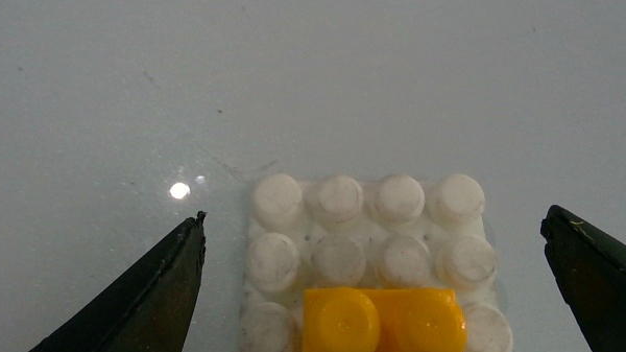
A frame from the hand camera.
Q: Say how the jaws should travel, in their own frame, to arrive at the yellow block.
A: 0.4 in to the right, 2.7 in down and 0.6 in forward in the hand's frame.
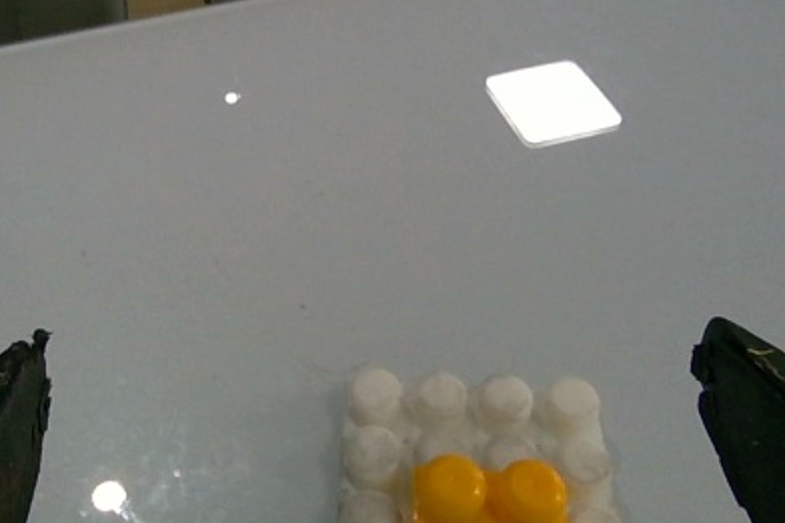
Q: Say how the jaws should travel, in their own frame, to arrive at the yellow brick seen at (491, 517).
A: 3.0 in to the right, 8.4 in down and 4.9 in forward in the hand's frame.
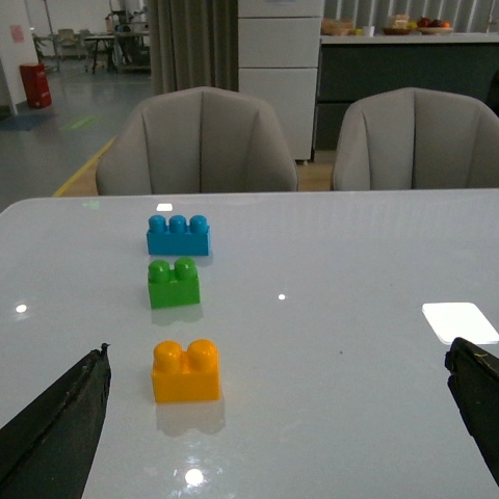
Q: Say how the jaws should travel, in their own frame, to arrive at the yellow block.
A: 1.9 in to the left, 8.4 in down and 7.8 in forward in the hand's frame.
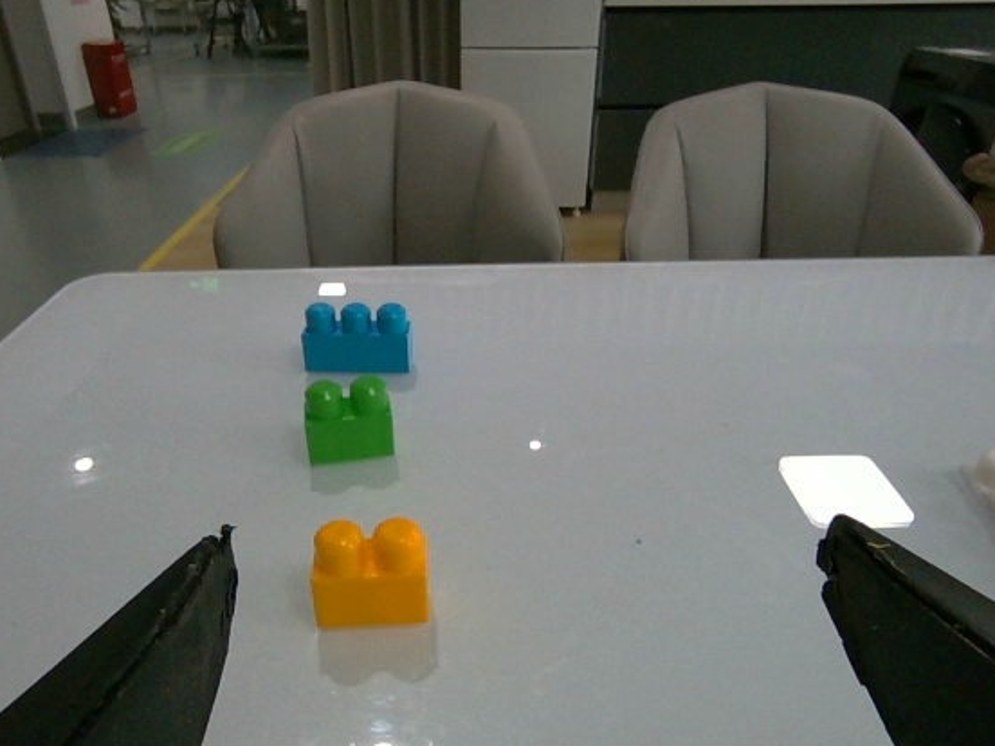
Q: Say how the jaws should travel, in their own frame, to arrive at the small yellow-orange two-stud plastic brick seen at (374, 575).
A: 1.8 in to the left, 8.4 in down and 7.8 in forward in the hand's frame.
